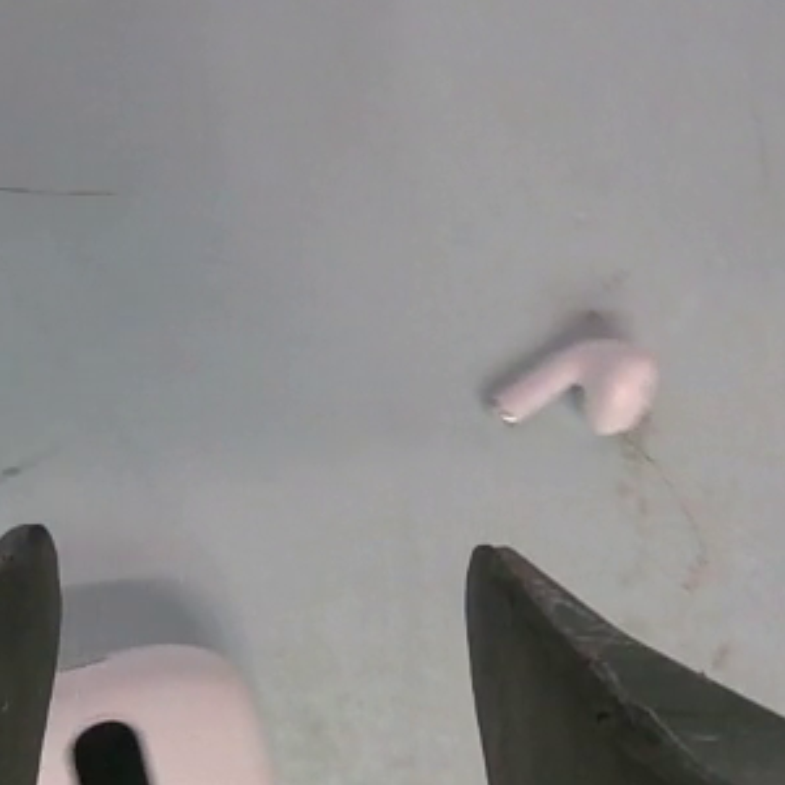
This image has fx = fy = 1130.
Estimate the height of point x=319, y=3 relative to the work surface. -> ~0.0 cm
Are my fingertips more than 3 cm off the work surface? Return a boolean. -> true
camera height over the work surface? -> ~20.3 cm
